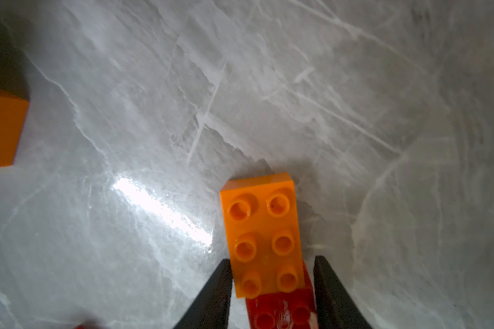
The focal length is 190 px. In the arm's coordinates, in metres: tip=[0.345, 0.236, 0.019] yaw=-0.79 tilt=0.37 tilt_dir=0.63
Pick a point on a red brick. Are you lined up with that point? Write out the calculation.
Red brick: at (279, 312)
Where the gripper would land: (268, 270)
Offset right in the picture ≈ 0.004 m
Offset up in the picture ≈ -0.011 m
Picture right, in the arm's axes = (cos(yaw), sin(yaw)) = (cos(-0.79), sin(-0.79)) = (0.704, -0.710)
Picture up, in the arm's axes = (-sin(yaw), cos(yaw)) = (0.710, 0.704)
Move = offset right × picture right + offset up × picture up = 0.004 × (0.704, -0.710) + (-0.011) × (0.710, 0.704) = (-0.005, -0.011) m
New position = tip + move = (0.345, 0.236) + (-0.005, -0.011) = (0.340, 0.225) m
Length of the move = √((-0.005)² + (-0.011)²) = 0.012 m
Lined up (within 0.02 m)? 0.012 < 0.02, so yes
